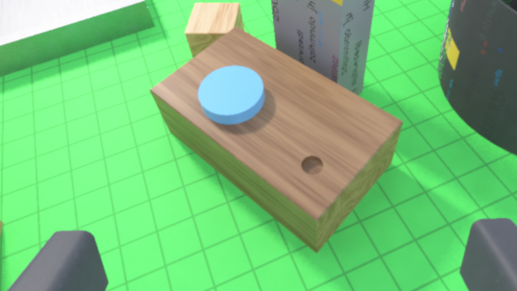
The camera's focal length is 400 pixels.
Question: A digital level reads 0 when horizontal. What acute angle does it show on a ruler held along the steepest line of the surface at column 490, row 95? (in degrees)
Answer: Around 85°.

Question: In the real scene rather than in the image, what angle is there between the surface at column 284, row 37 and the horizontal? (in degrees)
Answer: Around 90°.

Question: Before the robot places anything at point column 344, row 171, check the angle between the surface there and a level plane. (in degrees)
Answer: Around 0°.

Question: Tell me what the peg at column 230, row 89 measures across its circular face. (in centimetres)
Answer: Around 3 centimeters.

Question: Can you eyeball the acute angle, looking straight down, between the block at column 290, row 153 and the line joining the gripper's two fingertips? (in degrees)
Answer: Around 43°.

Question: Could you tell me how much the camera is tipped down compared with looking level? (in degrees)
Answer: Around 56°.

